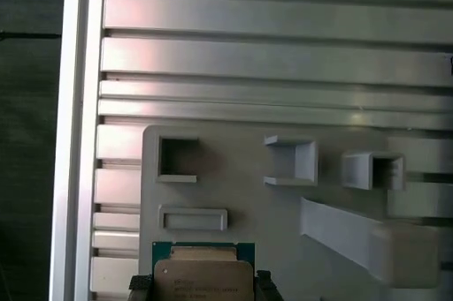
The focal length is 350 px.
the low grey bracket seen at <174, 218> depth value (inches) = 11.8
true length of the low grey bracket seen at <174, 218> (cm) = 5.7
